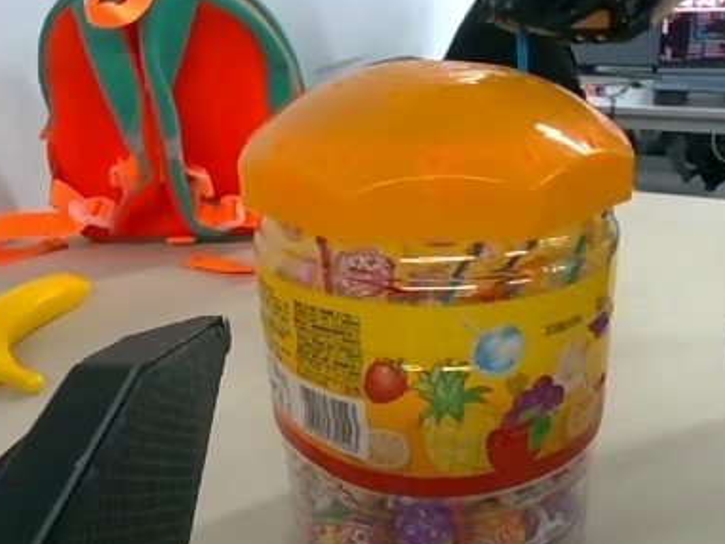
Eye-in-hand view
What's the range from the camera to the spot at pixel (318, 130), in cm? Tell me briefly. The spot at pixel (318, 130) has a depth from the camera of 23.5 cm.
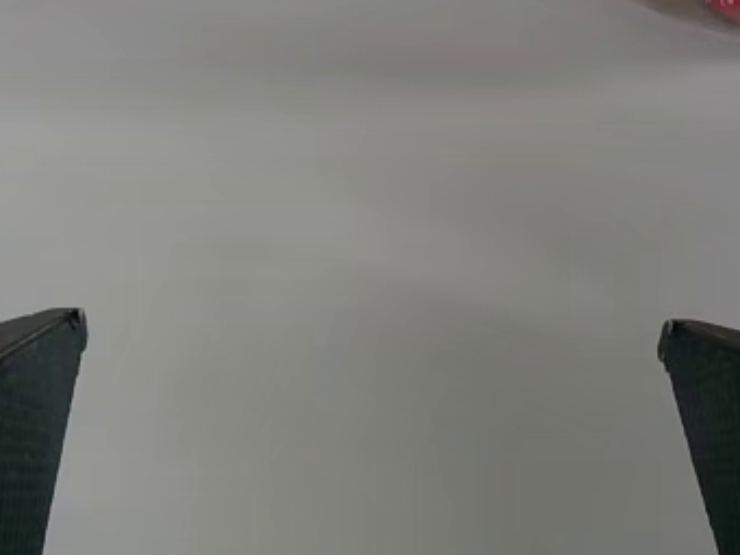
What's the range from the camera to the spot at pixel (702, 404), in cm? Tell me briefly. The spot at pixel (702, 404) has a depth from the camera of 9.8 cm.
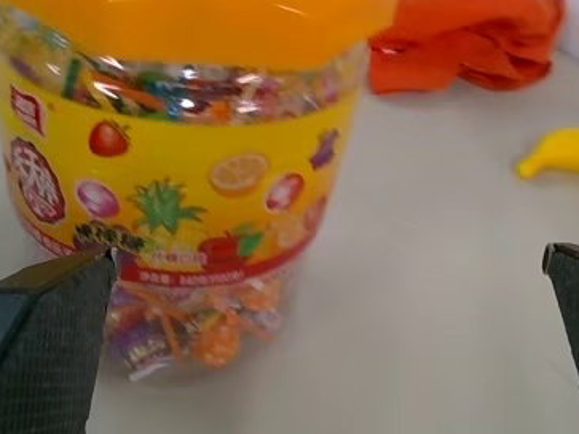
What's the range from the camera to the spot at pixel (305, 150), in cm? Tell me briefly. The spot at pixel (305, 150) has a depth from the camera of 20.7 cm.
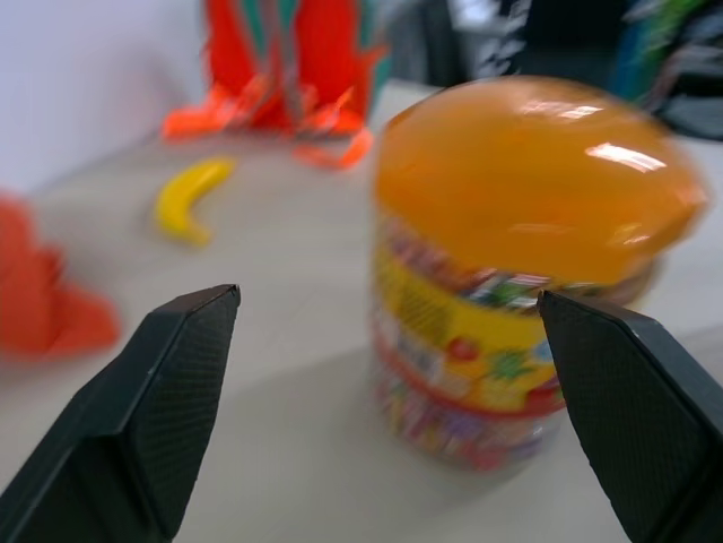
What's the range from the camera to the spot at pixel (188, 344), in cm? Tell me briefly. The spot at pixel (188, 344) has a depth from the camera of 7.2 cm.
